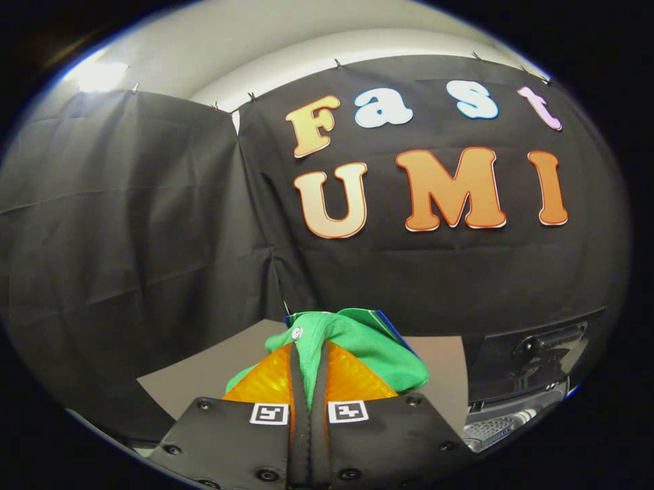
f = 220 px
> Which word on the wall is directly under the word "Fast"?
"UMI" is under "Fast".
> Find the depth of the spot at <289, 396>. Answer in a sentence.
From where the picture was taken, the spot at <289, 396> is about 0.075 metres away.
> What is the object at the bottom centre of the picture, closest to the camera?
It is a black gripper with two orange-yellow fingers.
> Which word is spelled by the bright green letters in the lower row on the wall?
The lower letters are orange and tan, not green; they spell "UMI".
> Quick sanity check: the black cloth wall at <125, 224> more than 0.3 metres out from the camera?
Yes
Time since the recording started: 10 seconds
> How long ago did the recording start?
10 seconds ago
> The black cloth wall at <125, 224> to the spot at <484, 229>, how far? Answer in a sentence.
Taking depth into account, the black cloth wall at <125, 224> and the spot at <484, 229> are 1.201 metres apart.
